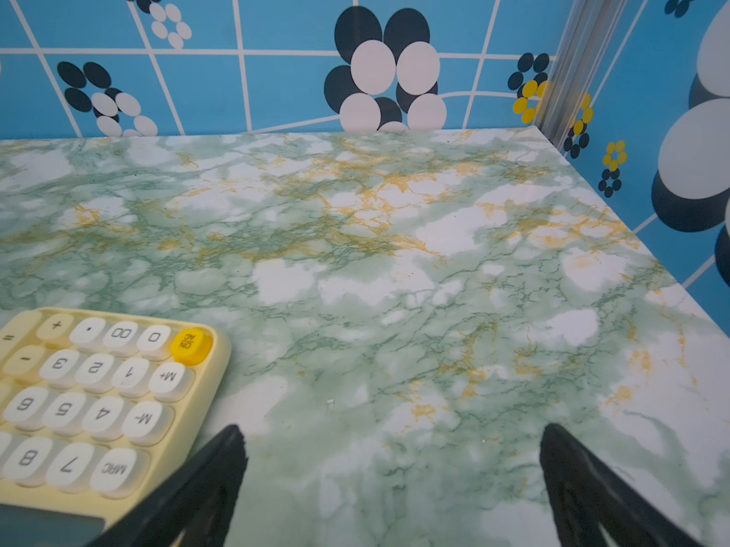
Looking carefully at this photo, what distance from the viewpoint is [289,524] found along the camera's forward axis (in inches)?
5.63

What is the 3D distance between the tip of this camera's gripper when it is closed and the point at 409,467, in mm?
75

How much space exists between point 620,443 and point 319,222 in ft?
0.804

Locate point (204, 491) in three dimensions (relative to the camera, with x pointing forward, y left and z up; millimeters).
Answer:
(80, 39, -50)

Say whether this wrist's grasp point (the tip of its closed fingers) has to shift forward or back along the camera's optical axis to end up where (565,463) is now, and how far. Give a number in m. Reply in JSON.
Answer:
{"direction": "back", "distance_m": 0.024}

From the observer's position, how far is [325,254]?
0.810ft

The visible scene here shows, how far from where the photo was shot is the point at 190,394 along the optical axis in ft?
0.520

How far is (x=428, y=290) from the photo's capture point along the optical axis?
22.3 cm

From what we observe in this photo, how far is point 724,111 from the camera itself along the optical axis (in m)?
0.229

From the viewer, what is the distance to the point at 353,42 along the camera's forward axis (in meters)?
0.351

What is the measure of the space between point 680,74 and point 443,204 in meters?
0.245

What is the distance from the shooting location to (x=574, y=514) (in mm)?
66

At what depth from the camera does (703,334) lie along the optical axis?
0.197 m

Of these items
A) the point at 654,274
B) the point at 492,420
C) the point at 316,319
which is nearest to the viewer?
the point at 492,420

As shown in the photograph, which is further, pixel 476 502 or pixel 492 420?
pixel 492 420

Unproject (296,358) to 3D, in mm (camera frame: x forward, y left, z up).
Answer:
(191, 40, -49)

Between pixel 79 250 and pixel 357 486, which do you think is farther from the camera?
pixel 79 250

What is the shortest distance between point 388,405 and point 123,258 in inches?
8.82

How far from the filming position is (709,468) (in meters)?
0.148

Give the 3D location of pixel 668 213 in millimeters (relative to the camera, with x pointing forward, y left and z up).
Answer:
(283, -301, 56)

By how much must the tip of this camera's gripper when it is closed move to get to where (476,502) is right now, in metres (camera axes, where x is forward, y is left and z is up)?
(0.050, -0.048, -0.054)

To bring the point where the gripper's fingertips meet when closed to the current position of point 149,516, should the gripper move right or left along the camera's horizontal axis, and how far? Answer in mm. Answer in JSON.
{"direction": "left", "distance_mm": 47}

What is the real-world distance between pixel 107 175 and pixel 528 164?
1.431ft

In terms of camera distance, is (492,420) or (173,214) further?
(173,214)

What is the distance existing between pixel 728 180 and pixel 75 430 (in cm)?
46.0

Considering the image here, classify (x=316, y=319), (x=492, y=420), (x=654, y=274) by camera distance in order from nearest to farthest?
(x=492, y=420) → (x=316, y=319) → (x=654, y=274)

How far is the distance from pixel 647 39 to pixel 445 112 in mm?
214
